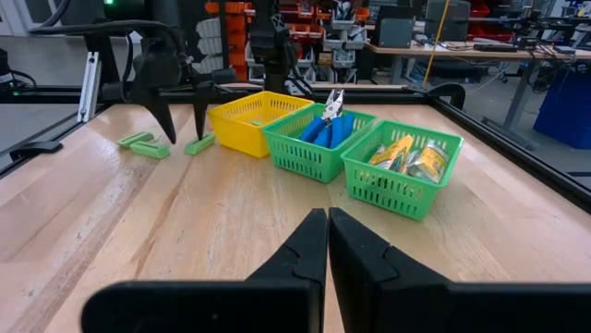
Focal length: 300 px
Quick one: depth of the yellow basket at pixel [233, 130]?

Looks like 448 millimetres.

Tell me how wide the end green basket at pixel [401, 193] is.

roughly 117 millimetres

How far off is the yellow packet at pixel [389, 158] from whoever took this picture?

The camera is 347 millimetres from the yellow packet at pixel [389, 158].

Estimate the distance that separates the yellow packet at pixel [389, 158] and the end green basket at pixel [401, 193].

~47 millimetres

